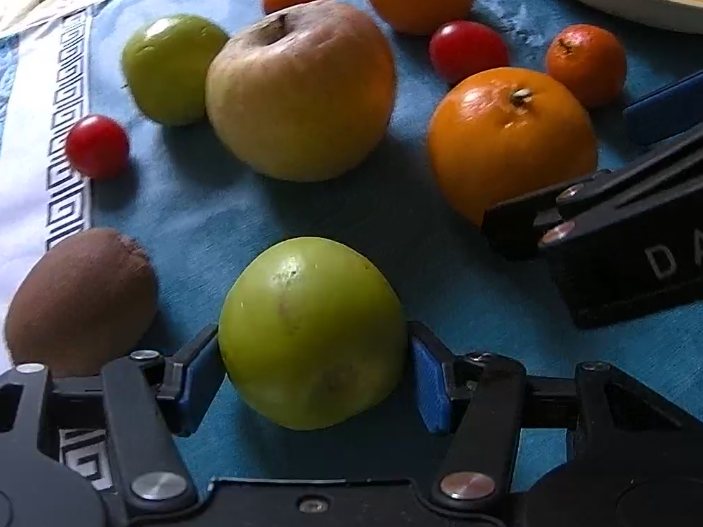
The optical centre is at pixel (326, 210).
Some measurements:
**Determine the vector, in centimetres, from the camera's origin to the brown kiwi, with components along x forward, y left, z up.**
(16.3, 7.8, -3.0)

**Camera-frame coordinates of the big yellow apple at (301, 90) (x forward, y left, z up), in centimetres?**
(17.3, 0.4, 4.2)

